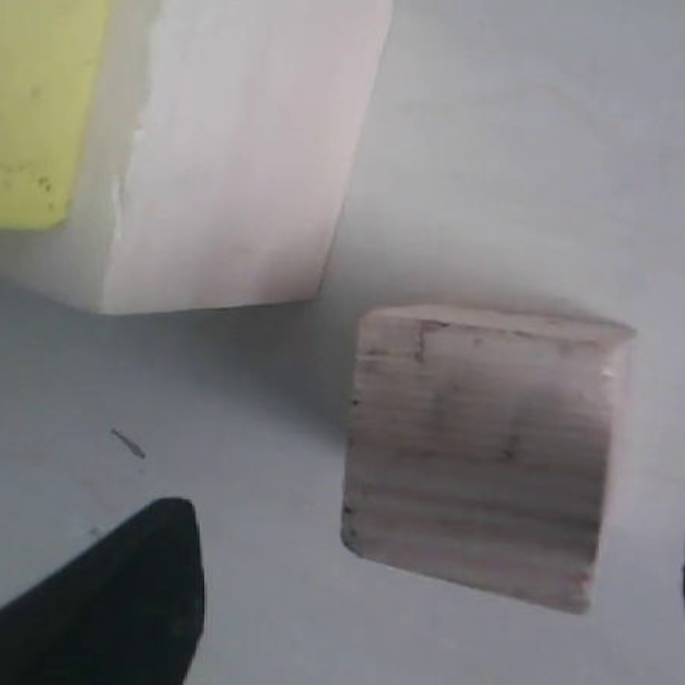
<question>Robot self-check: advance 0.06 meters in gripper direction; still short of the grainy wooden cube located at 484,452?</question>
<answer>No</answer>
